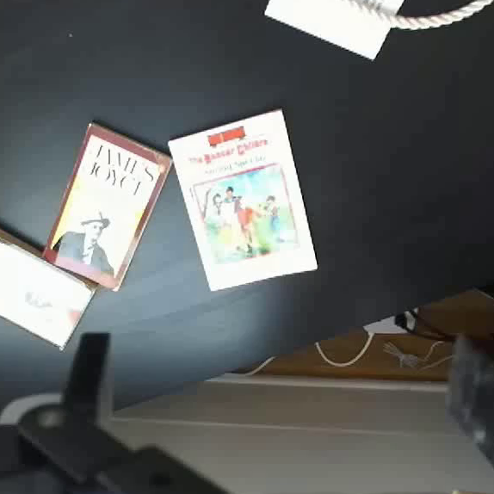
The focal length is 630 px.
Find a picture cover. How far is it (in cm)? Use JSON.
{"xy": [234, 159], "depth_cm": 73.4}
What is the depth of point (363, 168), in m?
0.727
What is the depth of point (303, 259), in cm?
77.2
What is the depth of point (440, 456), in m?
1.099
